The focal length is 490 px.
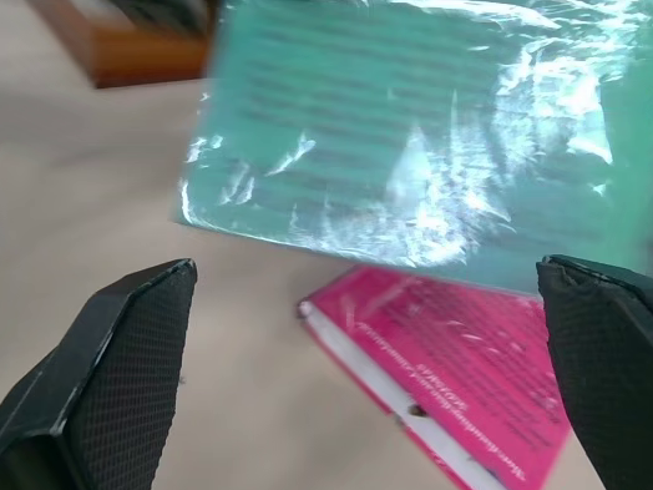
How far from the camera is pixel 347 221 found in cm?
15.5

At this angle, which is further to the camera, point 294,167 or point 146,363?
point 294,167

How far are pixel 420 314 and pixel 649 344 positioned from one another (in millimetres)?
233

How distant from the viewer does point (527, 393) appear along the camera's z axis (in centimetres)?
27.6

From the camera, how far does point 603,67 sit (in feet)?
0.538

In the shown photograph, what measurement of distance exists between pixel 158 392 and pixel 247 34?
0.442 feet

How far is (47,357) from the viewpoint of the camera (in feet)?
0.218

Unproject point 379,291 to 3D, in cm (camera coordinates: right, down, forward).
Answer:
(3.3, 2.9, 30.4)

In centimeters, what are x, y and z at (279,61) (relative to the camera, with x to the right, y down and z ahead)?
(-1.7, -6.5, 17.0)

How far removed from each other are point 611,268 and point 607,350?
16mm

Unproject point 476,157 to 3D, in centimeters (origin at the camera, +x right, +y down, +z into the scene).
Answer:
(4.9, -2.8, 15.8)

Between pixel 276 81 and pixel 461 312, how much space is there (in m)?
0.201

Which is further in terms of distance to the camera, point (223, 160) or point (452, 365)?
point (452, 365)

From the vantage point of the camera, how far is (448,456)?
0.858 ft

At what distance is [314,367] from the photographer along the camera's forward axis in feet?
0.920

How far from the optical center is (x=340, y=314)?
0.290 m

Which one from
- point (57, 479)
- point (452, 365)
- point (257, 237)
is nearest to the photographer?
point (57, 479)

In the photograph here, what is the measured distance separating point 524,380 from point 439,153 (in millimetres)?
181

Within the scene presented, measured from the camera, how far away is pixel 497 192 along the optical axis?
155 mm

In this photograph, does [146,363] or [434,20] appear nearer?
[146,363]

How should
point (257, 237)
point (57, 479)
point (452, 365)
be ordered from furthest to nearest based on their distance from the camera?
point (452, 365), point (257, 237), point (57, 479)

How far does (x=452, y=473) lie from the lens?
257 millimetres

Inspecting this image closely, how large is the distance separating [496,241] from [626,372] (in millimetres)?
82
